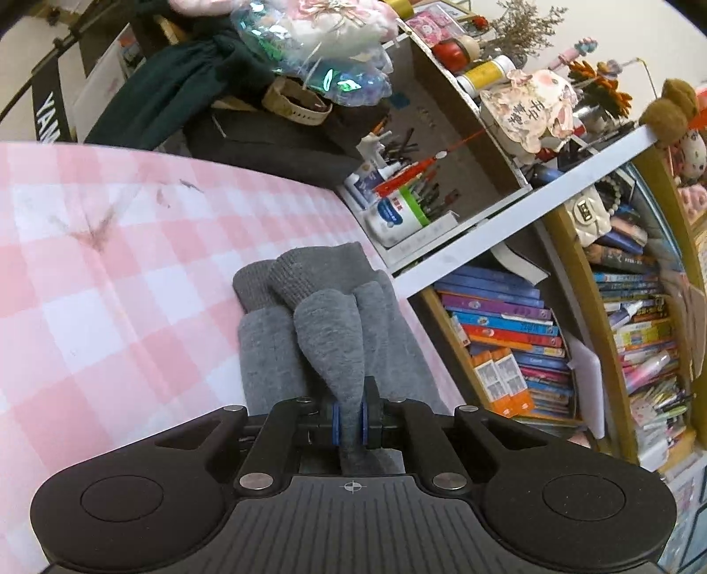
Input: Locate a pink checked table mat with one point.
Output: x=89, y=287
Input: Does the spot at x=351, y=171 fall at a range of less than 30 inches from the camera?
Output: Yes
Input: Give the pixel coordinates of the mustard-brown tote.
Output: I'd need a view that shows the mustard-brown tote, and this one doesn't.
Input: Distance, the grey knit garment seen at x=274, y=353 to the spot at x=561, y=91 in inches? Tell me briefly.
Output: About 23.7 inches.
